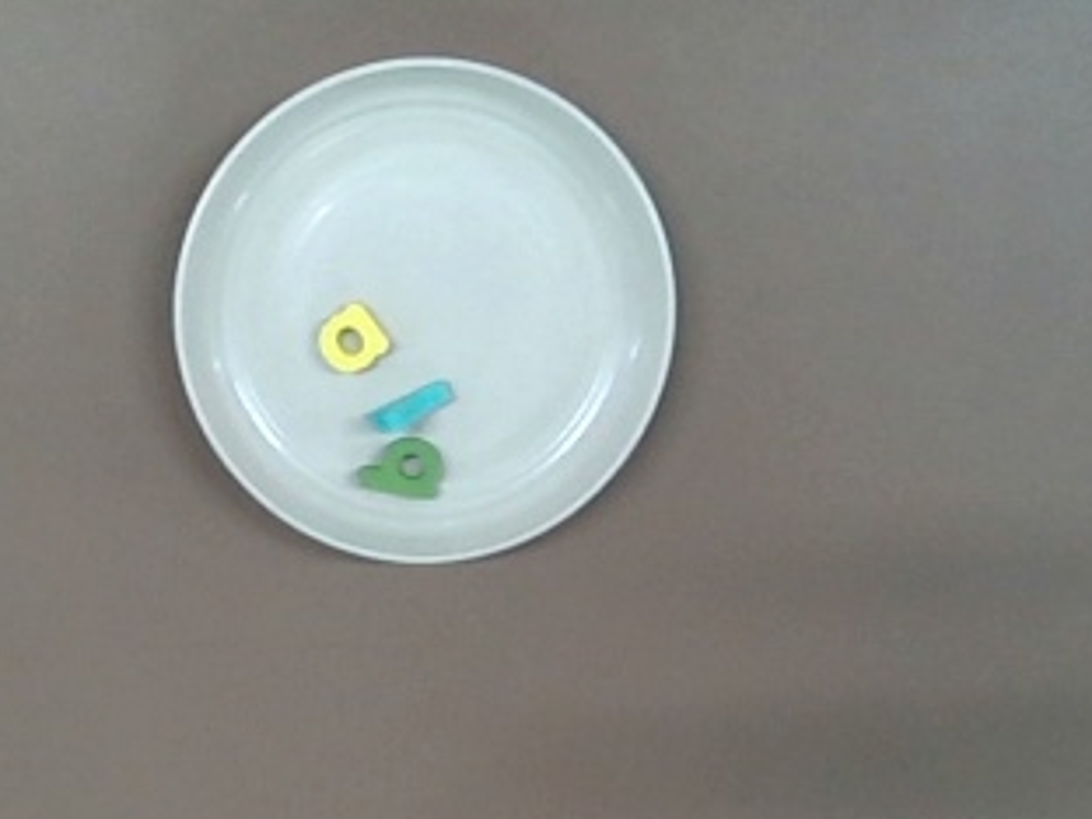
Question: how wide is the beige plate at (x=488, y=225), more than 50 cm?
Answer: no

